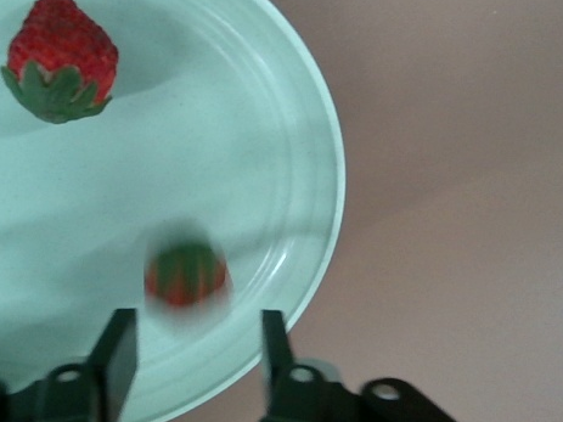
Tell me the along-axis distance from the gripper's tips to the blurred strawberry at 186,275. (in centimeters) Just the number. 2.0
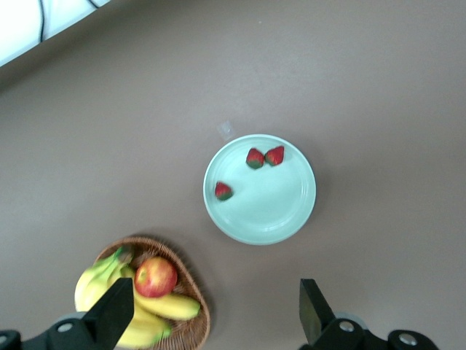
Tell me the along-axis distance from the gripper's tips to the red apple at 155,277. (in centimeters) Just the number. 33.4
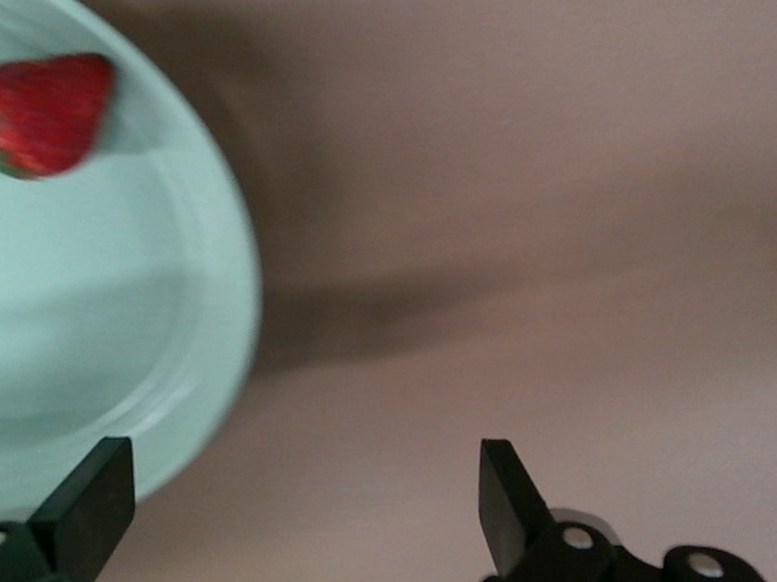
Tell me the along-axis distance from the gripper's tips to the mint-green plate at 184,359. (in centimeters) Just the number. 3.3
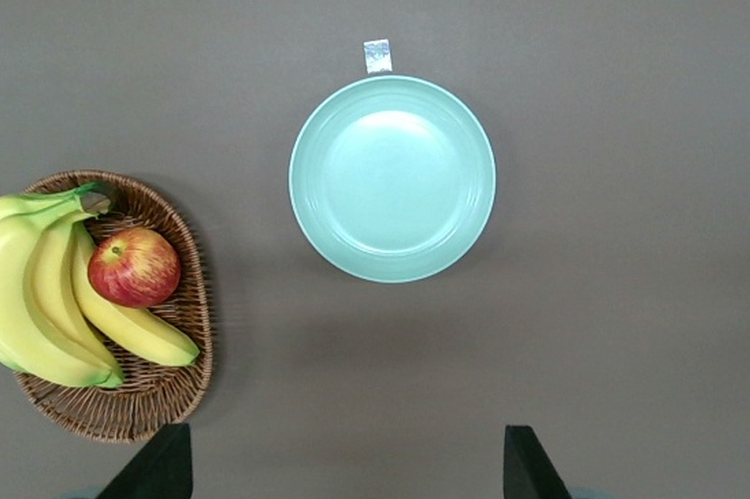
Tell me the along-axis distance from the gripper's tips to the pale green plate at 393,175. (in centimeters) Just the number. 37.2
